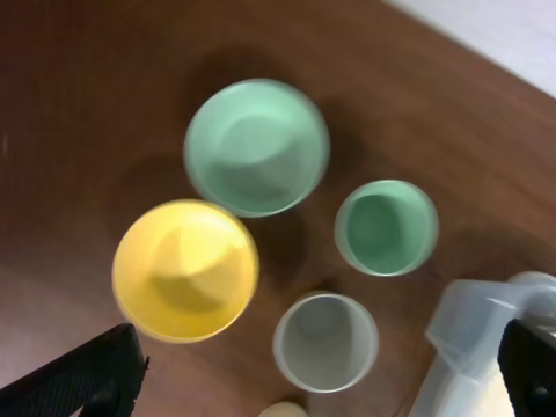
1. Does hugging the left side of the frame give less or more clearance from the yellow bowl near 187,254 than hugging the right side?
less
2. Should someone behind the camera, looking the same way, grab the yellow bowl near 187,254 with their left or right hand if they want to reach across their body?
right
